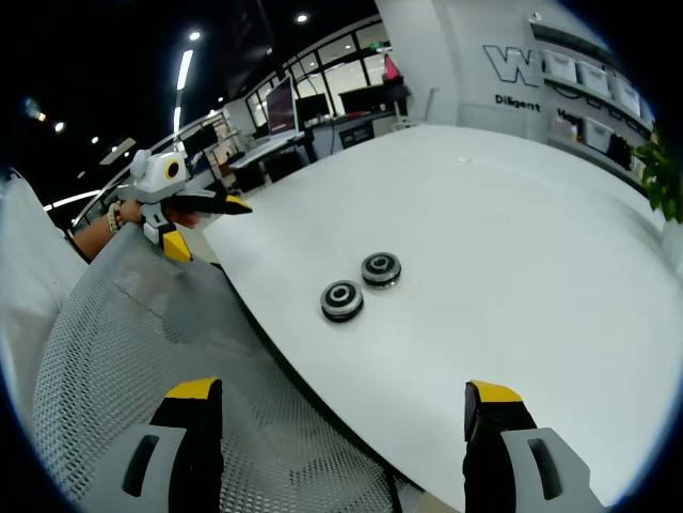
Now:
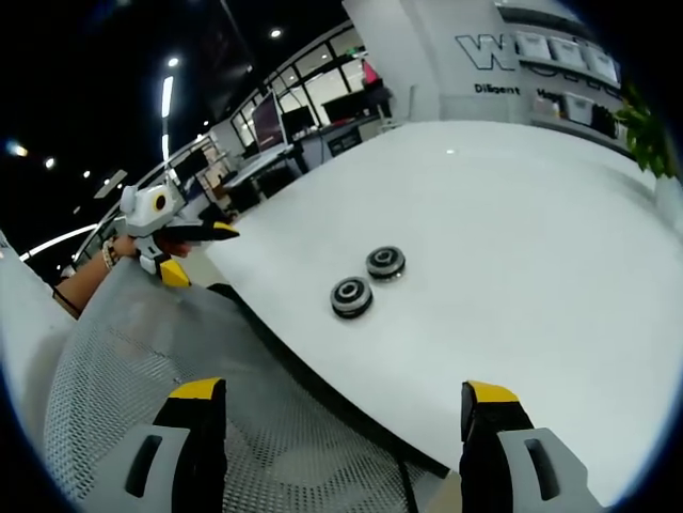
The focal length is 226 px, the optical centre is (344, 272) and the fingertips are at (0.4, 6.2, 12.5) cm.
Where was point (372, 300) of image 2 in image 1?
[363, 306]
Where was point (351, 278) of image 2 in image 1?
[344, 281]
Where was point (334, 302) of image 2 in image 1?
[324, 305]
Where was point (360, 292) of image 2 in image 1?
[351, 297]
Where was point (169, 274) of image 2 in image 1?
[171, 246]
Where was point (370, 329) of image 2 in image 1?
[360, 335]
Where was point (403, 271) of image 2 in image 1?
[398, 280]
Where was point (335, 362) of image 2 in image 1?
[322, 366]
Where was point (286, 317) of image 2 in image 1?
[278, 313]
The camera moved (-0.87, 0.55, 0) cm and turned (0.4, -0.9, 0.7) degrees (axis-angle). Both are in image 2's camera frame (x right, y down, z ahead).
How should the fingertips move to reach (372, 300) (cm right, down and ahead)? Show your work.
In image 1: (363, 306)
Lens distortion: small
Corrected for the turn = (363, 306) rotated by (-0.4, 0.9, -0.7) degrees = (367, 307)
Parallax in y = 307 - 300 = 7 px, too small to triangulate
Estimated depth ≈ 22.9 cm
Right of the camera = (x - centre x) × depth / focal length = (372 - 344) × 22.9 / 226 = 2.8 cm
Down from the camera = (y - centre y) × depth / focal length = (300 - 272) × 22.9 / 226 = 2.8 cm
Offset = (right, down, depth) - fingertips = (2.8, 2.8, 22.9) - (0.4, 6.2, 12.5) = (2.4, -3.4, 10.4) cm
Is that point where the fingertips would close? no
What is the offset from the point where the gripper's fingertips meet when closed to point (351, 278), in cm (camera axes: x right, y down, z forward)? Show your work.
In image 1: (344, 281)
Lens distortion: small
Corrected for the turn = (344, 281) rotated by (-0.4, 0.9, -0.7) degrees = (348, 283)
Parallax in y = 283 - 278 = 5 px, too small to triangulate
Estimated depth ≈ 23.4 cm
Right of the camera = (x - centre x) × depth / focal length = (351 - 344) × 23.4 / 226 = 0.7 cm
Down from the camera = (y - centre y) × depth / focal length = (278 - 272) × 23.4 / 226 = 0.6 cm
Offset = (right, down, depth) - fingertips = (0.7, 0.6, 23.4) - (0.4, 6.2, 12.5) = (0.3, -5.6, 10.9) cm
Is that point where the fingertips would close? no
